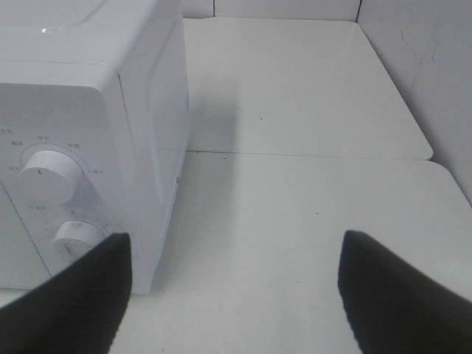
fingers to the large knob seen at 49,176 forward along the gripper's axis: 0.13m.
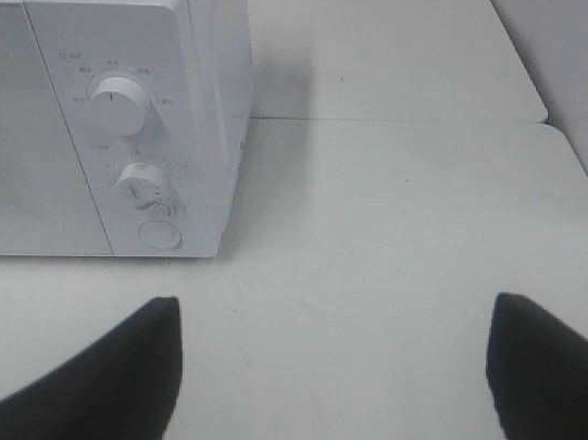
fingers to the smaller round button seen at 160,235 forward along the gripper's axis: 0.33m.
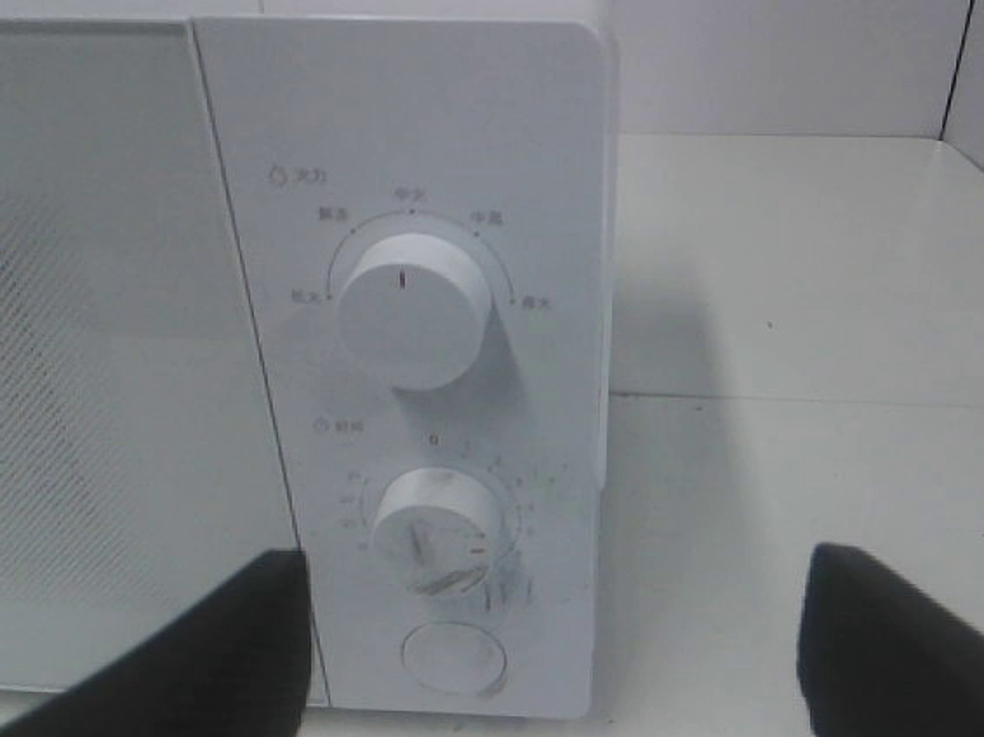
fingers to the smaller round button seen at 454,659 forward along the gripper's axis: 0.14m.
